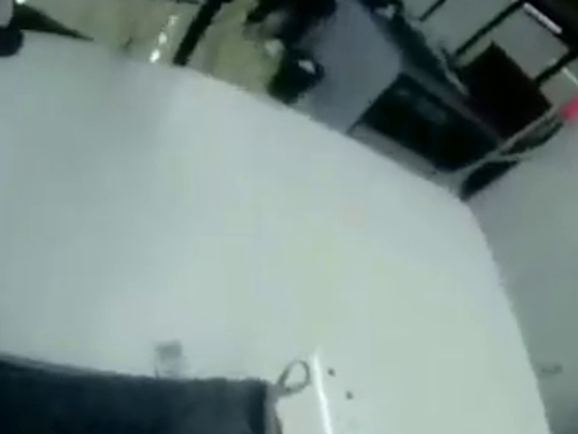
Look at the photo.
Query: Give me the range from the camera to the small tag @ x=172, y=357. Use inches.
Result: 12.2 in
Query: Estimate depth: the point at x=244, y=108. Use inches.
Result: 24.3 in
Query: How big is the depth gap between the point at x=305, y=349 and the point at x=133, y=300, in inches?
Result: 2.8 in
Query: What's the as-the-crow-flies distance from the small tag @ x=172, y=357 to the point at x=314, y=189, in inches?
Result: 13.6 in
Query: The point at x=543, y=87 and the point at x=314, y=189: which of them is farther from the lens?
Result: the point at x=543, y=87
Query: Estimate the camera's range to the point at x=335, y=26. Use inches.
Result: 100.1 in
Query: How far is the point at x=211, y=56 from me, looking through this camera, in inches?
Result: 89.4 in
